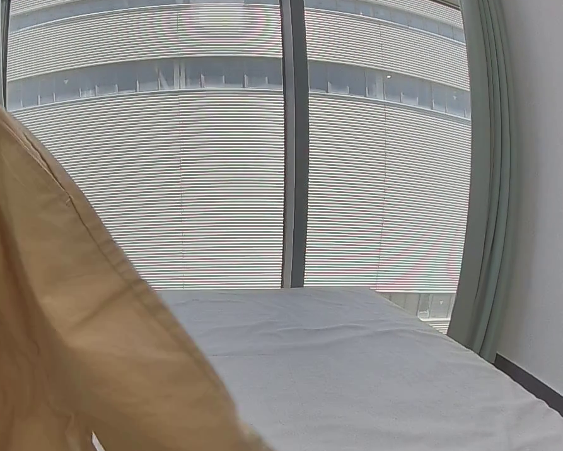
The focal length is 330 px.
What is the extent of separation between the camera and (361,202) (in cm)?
157.6

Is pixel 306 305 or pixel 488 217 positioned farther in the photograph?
pixel 488 217

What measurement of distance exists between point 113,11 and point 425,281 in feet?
6.577

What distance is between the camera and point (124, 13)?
53.86 inches

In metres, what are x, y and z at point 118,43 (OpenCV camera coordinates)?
(-0.693, -0.892, 1.365)

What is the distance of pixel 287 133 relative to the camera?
60.84 inches

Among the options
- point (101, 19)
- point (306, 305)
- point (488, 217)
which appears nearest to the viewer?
point (306, 305)

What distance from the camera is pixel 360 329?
993 mm

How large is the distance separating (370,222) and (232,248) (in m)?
0.660

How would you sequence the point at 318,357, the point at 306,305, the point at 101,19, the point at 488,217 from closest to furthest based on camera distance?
the point at 318,357 → the point at 306,305 → the point at 101,19 → the point at 488,217

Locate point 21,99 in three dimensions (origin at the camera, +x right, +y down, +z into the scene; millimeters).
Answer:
(-1157, -679, 1232)

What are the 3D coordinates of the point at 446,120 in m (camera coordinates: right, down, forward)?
(0.840, -0.544, 1.658)

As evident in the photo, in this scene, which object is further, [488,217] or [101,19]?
[488,217]

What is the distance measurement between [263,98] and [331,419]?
141.7 centimetres

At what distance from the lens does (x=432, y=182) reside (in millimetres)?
1650

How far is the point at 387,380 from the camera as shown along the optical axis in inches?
26.77

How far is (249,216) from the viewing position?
157.6cm

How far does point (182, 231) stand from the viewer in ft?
4.873

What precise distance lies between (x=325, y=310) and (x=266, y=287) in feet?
1.643

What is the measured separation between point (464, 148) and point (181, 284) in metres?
1.588

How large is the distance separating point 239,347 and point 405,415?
43.3 centimetres

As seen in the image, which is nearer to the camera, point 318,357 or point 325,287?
point 318,357

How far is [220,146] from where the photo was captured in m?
1.521
